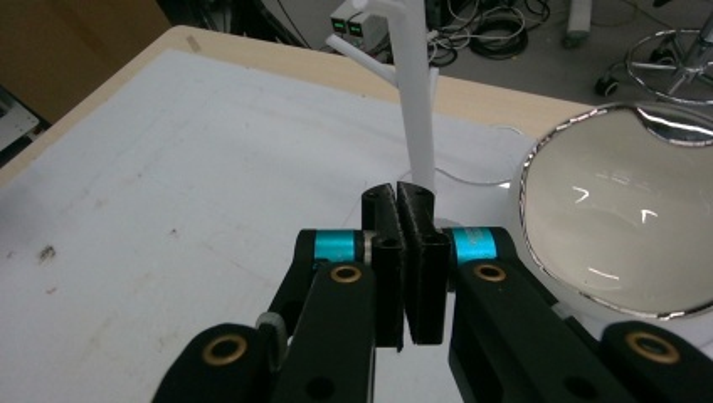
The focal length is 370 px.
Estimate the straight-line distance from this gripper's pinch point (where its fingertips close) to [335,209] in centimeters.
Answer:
24.7

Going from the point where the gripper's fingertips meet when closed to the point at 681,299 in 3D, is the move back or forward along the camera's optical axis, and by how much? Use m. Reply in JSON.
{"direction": "forward", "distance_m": 0.094}

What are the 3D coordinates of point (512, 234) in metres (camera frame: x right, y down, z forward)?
(0.103, 0.022, 0.241)

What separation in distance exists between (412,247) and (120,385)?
0.339 m

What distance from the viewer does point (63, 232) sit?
0.424m

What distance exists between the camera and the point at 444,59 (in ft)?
4.641

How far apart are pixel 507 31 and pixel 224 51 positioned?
48.06 inches

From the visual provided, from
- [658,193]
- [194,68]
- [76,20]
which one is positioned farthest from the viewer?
[76,20]

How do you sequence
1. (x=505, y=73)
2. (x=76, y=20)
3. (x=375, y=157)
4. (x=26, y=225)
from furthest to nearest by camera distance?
1. (x=76, y=20)
2. (x=505, y=73)
3. (x=26, y=225)
4. (x=375, y=157)

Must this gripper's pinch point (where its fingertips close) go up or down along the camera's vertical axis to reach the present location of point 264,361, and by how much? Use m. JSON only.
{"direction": "down", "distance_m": 0.018}

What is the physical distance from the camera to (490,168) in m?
0.339

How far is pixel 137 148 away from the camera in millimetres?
481

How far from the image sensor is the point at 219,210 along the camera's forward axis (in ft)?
1.276

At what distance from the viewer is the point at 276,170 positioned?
0.403 metres

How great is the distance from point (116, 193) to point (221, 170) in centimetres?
13.8

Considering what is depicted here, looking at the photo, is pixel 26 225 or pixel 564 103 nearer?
pixel 564 103

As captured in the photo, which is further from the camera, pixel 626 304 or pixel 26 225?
pixel 26 225

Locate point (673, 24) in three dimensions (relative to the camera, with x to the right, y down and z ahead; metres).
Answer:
(1.093, -0.610, 1.254)

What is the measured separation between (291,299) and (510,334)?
0.043 m

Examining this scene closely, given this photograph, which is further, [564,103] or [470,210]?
[564,103]

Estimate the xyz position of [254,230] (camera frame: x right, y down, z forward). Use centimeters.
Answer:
(-10.1, 3.0, 36.4)

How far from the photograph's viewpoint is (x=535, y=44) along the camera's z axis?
4.427ft

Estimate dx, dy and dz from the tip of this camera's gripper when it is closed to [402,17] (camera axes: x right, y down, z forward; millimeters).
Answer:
(14, -98, 69)

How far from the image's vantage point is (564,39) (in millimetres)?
1328

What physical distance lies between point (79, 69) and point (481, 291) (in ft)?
7.021

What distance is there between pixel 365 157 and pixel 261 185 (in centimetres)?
11.7

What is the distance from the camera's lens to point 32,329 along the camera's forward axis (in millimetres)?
356
